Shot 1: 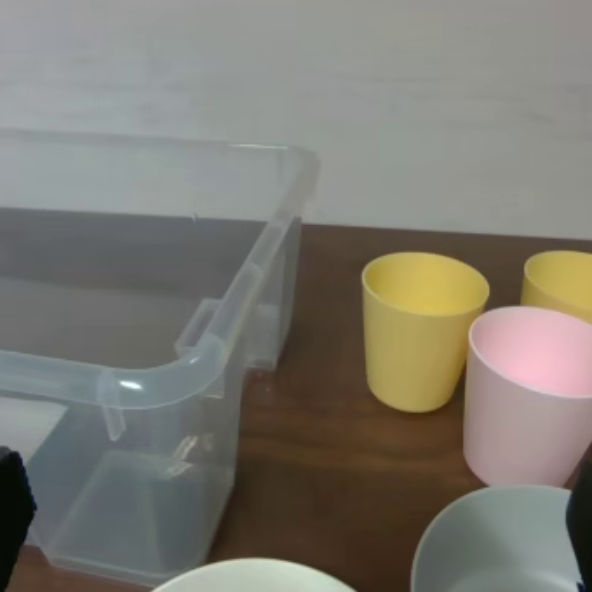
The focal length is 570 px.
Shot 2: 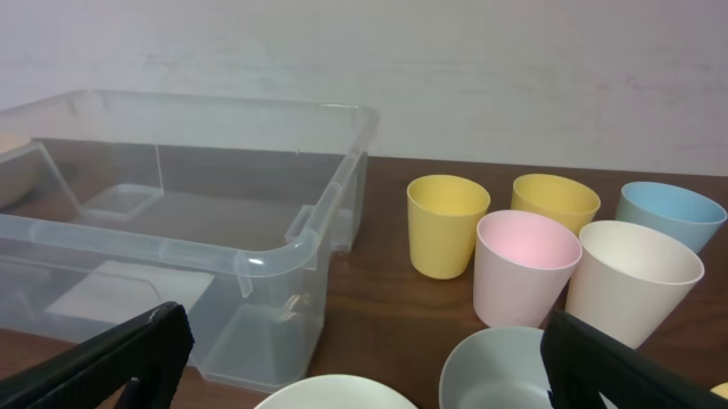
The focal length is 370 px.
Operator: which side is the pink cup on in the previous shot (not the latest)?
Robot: Right.
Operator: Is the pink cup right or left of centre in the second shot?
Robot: Right.
